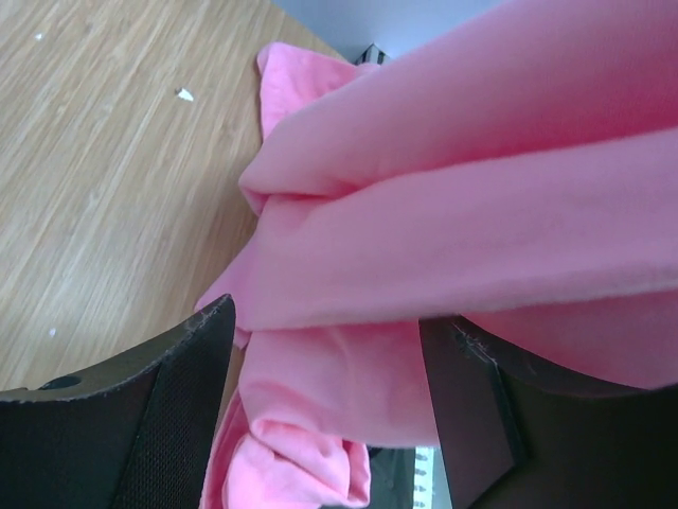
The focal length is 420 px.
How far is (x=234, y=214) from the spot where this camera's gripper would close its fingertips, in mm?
177

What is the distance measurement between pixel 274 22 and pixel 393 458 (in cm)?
39.7

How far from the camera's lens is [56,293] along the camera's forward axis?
221mm

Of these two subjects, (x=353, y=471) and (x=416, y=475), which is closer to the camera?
(x=353, y=471)

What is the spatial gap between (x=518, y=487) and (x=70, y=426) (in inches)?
2.90

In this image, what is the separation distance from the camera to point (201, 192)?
0.29 meters

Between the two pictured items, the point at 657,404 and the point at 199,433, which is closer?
the point at 657,404

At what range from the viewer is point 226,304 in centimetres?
13.6

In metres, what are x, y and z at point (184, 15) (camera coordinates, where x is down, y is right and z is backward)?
(-0.194, -0.125, -0.331)

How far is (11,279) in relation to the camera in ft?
0.69

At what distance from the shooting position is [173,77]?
306mm

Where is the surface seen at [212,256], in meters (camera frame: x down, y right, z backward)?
(-0.001, -0.087, -0.282)

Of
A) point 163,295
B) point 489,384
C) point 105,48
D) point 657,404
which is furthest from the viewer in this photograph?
point 105,48

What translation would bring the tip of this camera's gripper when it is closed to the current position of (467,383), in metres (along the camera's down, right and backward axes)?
(0.012, 0.033, 0.052)

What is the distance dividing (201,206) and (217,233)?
0.072 ft

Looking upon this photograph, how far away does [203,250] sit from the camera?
0.28 meters

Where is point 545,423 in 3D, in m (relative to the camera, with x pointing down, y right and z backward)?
(0.026, 0.032, -0.064)

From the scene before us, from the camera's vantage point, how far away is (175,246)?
0.881ft

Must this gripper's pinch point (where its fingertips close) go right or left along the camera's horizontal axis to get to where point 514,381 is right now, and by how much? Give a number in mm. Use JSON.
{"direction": "right", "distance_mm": 35}

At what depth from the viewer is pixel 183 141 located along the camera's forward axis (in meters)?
0.30

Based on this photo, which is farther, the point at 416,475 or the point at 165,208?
the point at 416,475

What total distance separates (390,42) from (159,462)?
19.60 inches

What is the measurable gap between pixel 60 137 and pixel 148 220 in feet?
0.22

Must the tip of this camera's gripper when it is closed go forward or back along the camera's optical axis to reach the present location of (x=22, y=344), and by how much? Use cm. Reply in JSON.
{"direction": "forward", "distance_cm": 5.6}

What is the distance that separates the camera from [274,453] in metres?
0.23

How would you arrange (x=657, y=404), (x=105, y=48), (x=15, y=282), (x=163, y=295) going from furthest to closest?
1. (x=105, y=48)
2. (x=163, y=295)
3. (x=15, y=282)
4. (x=657, y=404)

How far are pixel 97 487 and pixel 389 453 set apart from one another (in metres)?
0.28
